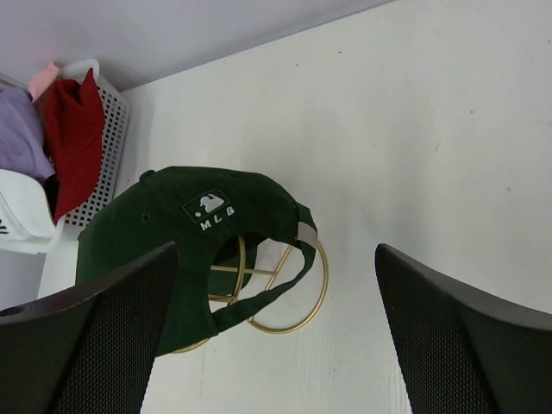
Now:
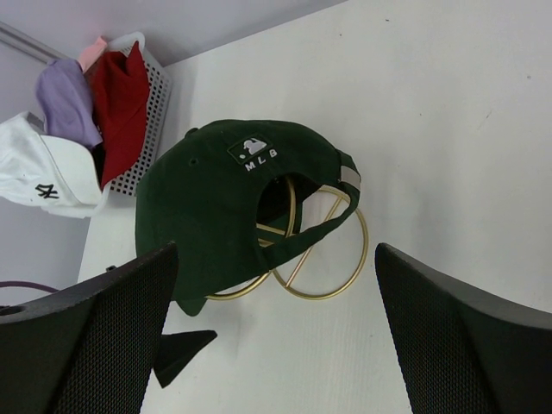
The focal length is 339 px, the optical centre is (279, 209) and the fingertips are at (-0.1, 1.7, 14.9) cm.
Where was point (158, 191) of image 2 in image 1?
[104, 247]
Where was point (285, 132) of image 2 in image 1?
[244, 186]
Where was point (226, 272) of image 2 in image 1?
[174, 336]
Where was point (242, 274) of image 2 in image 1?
[191, 338]
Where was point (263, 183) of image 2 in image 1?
[218, 244]
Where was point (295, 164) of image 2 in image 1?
[252, 222]
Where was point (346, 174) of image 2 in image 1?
[303, 231]
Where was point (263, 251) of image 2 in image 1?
[213, 315]
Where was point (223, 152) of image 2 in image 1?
[178, 208]
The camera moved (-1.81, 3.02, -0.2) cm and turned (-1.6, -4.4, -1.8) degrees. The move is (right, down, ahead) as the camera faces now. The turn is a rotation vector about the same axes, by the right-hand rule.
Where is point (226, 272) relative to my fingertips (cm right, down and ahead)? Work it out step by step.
In image 1: (174, 336)
Lens distortion: small
Corrected for the turn = (174, 336) rotated by (1.6, 4.4, 1.8) degrees = (199, 320)
Shift in y = 320 - 272 = 48 px
Pixels from centre = 320 - 209 = 111 px
Depth = (focal length * move down - pixels from centre * move ahead) / shift = (339 * 3.02 - 111 * (-0.2)) / 48 = (1023.78 - (-22.2)) / 48 = 1045.98 / 48 = 21.8 cm
Right of the camera = (x - centre x) * depth / focal length = (226 - 279) * 21.8 / 339 = -3.4 cm
Down from the camera = (y - centre y) * depth / focal length = (272 - 209) * 21.8 / 339 = 4.1 cm
From the fingertips = (right, down, depth) - fingertips = (-3.4, 4.1, 21.8) - (-0.1, 1.7, 14.9) = (-3.3, 2.4, 6.9) cm
If I closed now, would that point be between the fingertips? no
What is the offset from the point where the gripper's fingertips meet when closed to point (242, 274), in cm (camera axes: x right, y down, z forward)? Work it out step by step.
In image 1: (191, 338)
Lens distortion: small
Corrected for the turn = (191, 338) rotated by (1.6, 4.4, 1.8) degrees = (215, 323)
Shift in y = 323 - 274 = 49 px
Pixels from centre = 323 - 209 = 114 px
Depth = (focal length * move down - pixels from centre * move ahead) / shift = (339 * 3.02 - 114 * (-0.2)) / 49 = (1023.78 - (-22.8)) / 49 = 1046.58 / 49 = 21.4 cm
Right of the camera = (x - centre x) * depth / focal length = (242 - 279) * 21.4 / 339 = -2.3 cm
Down from the camera = (y - centre y) * depth / focal length = (274 - 209) * 21.4 / 339 = 4.1 cm
From the fingertips = (right, down, depth) - fingertips = (-2.3, 4.1, 21.4) - (-0.1, 1.7, 14.9) = (-2.2, 2.4, 6.5) cm
If I closed now, would that point be between the fingertips? no
